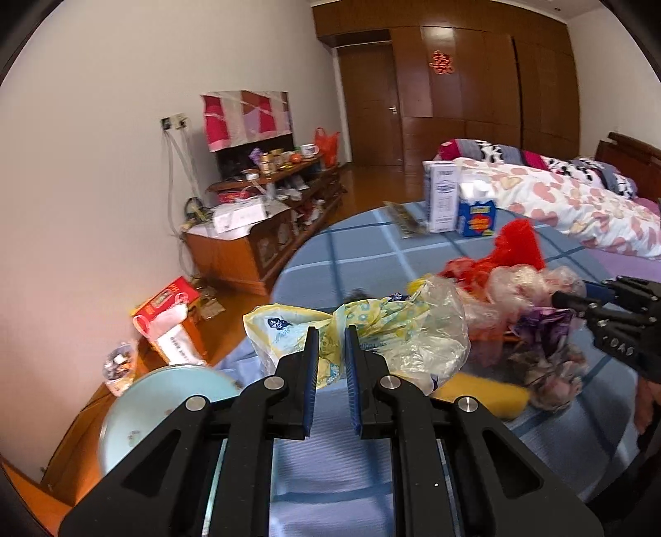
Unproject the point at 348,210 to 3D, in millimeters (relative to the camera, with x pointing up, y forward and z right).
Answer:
(575, 2329, 159)

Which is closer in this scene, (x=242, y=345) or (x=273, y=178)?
(x=242, y=345)

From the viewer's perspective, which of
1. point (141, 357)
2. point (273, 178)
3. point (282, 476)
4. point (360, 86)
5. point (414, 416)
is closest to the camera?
point (414, 416)

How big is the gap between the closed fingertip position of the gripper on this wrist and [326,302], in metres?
0.189

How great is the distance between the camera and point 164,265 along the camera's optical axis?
1188 millimetres

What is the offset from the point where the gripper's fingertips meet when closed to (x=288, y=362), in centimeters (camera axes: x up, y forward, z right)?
(0.0, -3.8, -1.6)

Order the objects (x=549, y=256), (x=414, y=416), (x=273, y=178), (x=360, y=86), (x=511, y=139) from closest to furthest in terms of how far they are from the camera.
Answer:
1. (x=414, y=416)
2. (x=549, y=256)
3. (x=273, y=178)
4. (x=511, y=139)
5. (x=360, y=86)

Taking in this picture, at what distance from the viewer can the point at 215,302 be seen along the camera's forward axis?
4.377 feet

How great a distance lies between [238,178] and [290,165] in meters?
0.339

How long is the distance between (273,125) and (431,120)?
2250mm

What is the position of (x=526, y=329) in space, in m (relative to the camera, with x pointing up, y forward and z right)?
(-0.050, 0.169, 0.169)

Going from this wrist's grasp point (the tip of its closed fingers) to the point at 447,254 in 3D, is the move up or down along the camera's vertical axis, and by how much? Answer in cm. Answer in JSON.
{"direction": "up", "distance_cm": 6.3}

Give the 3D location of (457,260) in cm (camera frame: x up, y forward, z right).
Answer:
(1.4, 29.1, 15.7)

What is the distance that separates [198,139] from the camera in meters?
1.278

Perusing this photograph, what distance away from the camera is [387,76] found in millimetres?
2958

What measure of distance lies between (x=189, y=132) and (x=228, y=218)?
716 mm

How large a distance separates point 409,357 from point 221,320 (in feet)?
4.182

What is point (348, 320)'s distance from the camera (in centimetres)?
13.0

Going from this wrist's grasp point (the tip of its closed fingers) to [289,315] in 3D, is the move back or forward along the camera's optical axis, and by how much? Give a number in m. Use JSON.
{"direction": "forward", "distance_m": 0.025}

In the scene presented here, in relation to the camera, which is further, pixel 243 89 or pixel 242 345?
pixel 243 89

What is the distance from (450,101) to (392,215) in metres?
3.190

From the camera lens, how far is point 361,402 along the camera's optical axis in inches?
2.80

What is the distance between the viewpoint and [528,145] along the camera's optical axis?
2.307 meters

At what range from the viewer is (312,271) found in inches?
15.00

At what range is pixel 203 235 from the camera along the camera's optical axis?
48.18 inches

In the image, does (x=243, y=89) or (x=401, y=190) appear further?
(x=401, y=190)

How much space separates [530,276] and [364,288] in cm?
21.1
